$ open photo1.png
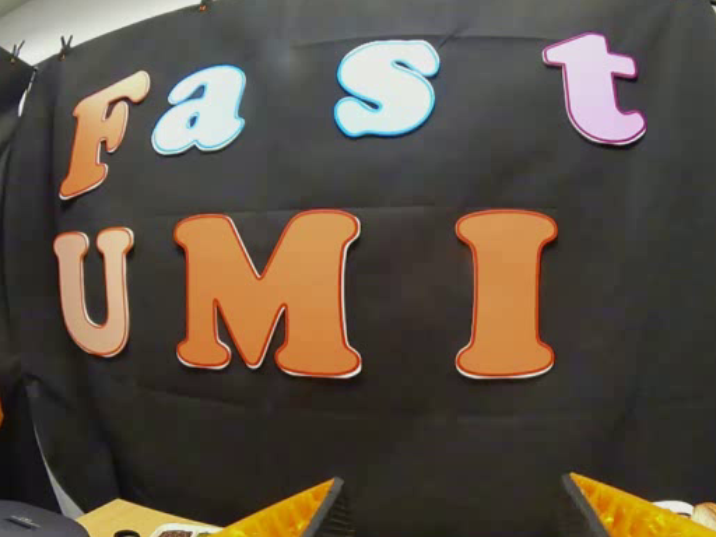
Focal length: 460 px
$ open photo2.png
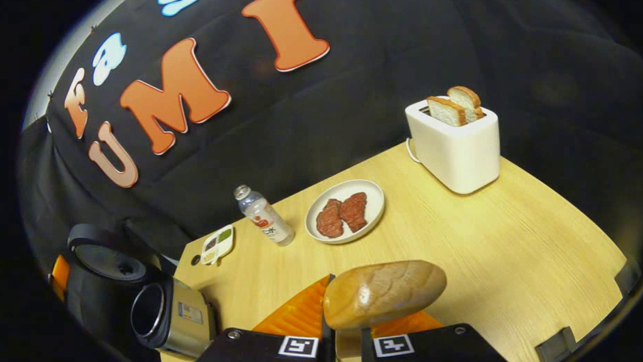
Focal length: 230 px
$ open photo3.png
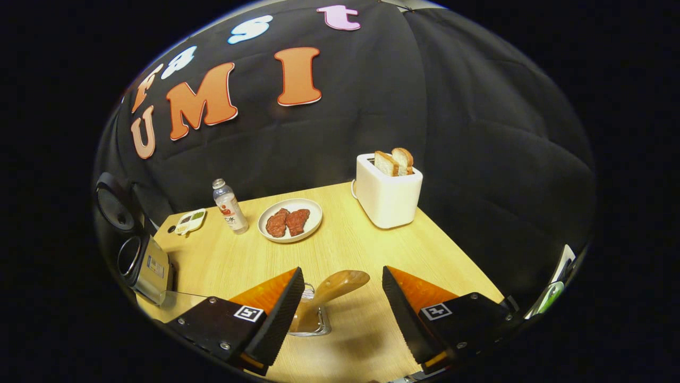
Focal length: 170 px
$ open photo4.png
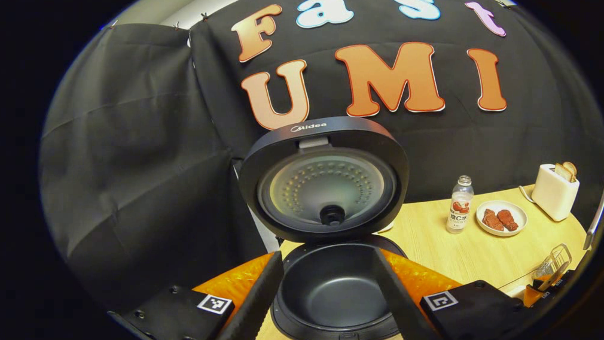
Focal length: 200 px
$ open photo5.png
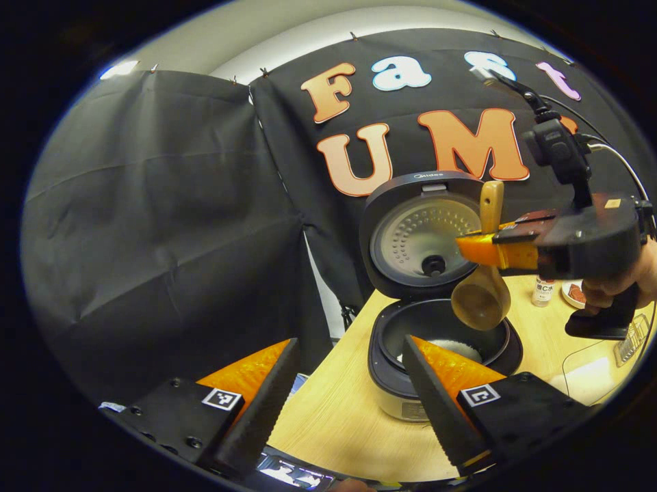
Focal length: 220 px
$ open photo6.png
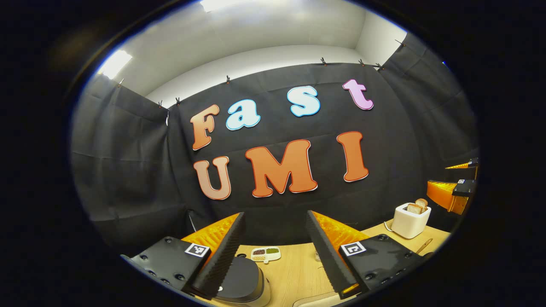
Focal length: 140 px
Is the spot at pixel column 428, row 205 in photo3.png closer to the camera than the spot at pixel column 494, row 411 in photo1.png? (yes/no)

no

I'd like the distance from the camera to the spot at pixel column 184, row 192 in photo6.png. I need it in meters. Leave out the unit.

0.896

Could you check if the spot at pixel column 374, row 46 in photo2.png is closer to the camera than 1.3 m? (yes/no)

yes

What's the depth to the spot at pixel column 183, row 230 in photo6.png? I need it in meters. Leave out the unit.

0.746

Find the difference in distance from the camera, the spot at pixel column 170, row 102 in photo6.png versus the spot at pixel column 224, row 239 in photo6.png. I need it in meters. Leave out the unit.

0.948

